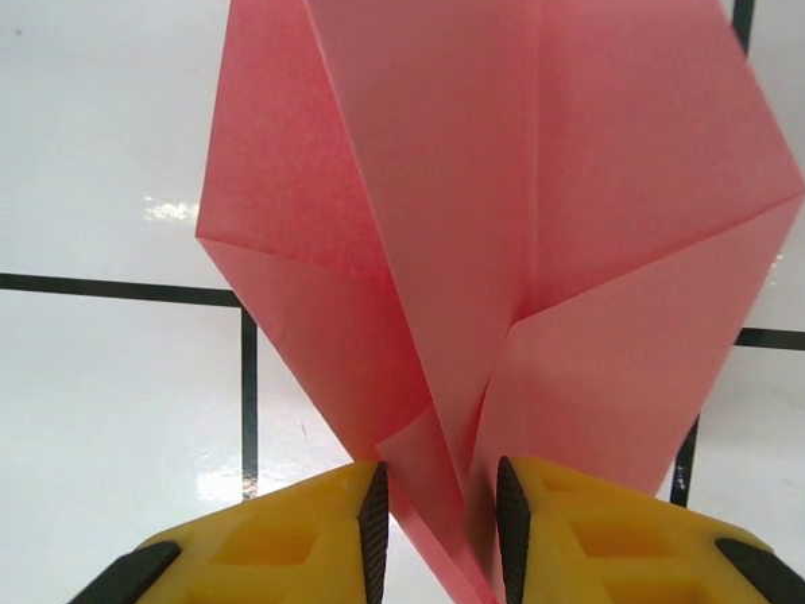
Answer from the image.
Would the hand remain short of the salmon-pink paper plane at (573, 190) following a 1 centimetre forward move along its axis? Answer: yes
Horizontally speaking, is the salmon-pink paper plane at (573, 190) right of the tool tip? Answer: yes
